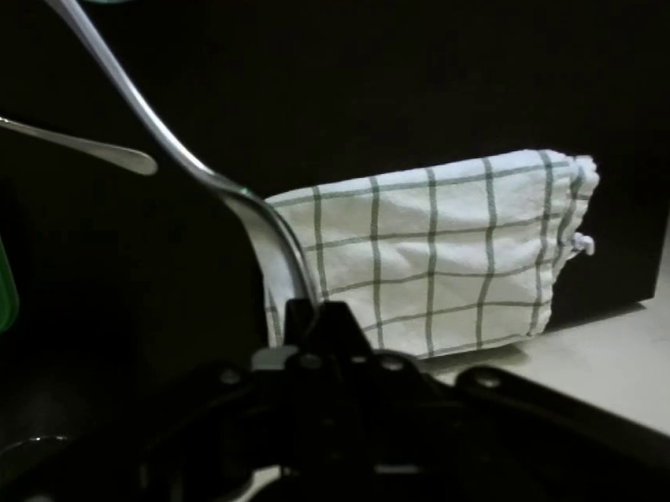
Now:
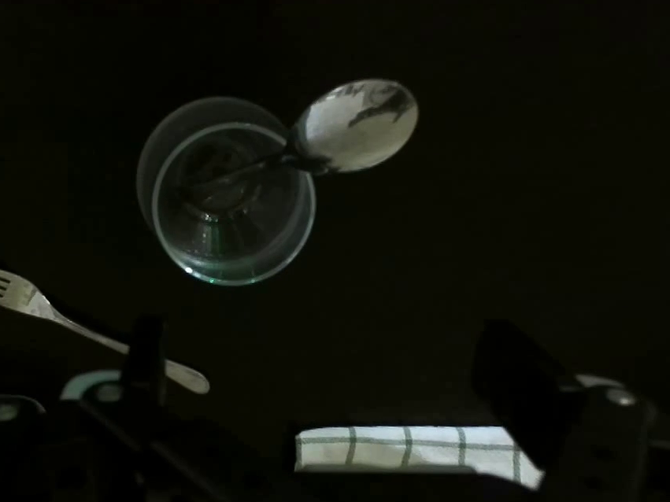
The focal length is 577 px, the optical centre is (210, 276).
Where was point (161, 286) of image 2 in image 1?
[79, 59]
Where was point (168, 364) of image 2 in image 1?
[103, 147]
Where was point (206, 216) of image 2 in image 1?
out of view
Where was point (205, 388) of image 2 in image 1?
[152, 169]
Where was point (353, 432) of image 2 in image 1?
[316, 190]
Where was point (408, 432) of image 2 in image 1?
[374, 180]
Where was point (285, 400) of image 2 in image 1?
[241, 168]
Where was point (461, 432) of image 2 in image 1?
[430, 171]
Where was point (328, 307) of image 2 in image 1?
[267, 52]
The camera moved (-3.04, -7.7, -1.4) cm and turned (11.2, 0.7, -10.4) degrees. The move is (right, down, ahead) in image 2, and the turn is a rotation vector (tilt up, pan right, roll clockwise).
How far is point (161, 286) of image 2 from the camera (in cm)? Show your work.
Match in image 1: (79, 59)
Lens distortion: small
Without the rotation = (79, 59) rotated by (-11.2, -0.7, 10.4) degrees = (108, 160)
Shift in y = 160 − 286 = -126 px
Pixels from centre = 160 − 276 = -116 px
Depth = (focal length × move down − pixels from centre × move ahead) / shift = (577 × (-7.7) − (-116) × (-1.4)) / (-126) = (-4442.9 − 162.4) / (-126) = -4605.3 / (-126) = 36.6 cm
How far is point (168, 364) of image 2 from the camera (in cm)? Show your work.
Match in image 1: (103, 147)
Lens distortion: small
Without the rotation = (103, 147) rotated by (-11.2, -0.7, 10.4) degrees = (113, 244)
Shift in y = 244 − 364 = -120 px
Pixels from centre = 244 − 276 = -32 px
Depth = (focal length × move down − pixels from centre × move ahead) / shift = (577 × (-7.7) − (-32) × (-1.4)) / (-120) = (-4442.9 − 44.8) / (-120) = -4487.7 / (-120) = 37.4 cm
